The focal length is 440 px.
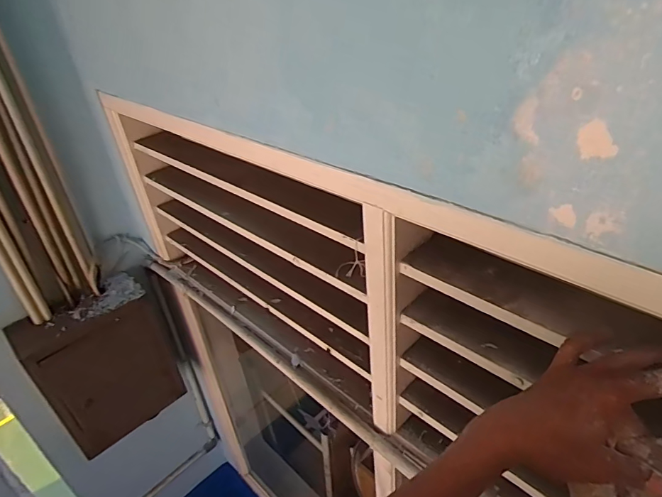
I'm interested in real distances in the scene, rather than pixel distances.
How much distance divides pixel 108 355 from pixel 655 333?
115.0 centimetres

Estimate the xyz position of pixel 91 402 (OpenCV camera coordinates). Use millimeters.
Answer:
(-612, 395, 1127)

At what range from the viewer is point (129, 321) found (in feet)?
3.701

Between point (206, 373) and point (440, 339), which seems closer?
point (440, 339)

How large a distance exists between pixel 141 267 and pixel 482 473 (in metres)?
1.109

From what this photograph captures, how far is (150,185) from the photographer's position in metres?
1.079

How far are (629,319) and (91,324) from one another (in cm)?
109.5

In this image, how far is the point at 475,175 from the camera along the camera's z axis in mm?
381

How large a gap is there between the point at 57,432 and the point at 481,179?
1.509 m

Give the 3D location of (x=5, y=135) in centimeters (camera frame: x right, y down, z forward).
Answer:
(-70.6, -24.4, 95.9)

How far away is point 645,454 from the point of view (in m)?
0.340

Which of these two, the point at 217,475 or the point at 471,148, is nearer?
the point at 471,148

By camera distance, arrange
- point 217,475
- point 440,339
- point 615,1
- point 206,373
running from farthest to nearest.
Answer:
point 217,475
point 206,373
point 440,339
point 615,1

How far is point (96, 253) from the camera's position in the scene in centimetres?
115.6

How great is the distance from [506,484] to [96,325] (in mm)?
957

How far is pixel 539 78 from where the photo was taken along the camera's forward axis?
0.305 m

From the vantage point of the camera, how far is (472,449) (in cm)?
34.5

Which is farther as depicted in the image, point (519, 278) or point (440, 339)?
point (440, 339)

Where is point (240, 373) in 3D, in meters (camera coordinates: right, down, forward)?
(-0.341, 0.476, 1.665)

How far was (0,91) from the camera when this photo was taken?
2.964 ft

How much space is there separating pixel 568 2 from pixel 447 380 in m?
0.475

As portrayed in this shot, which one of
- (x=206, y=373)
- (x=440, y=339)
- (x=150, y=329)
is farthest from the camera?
(x=206, y=373)

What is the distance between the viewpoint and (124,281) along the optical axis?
120.4cm
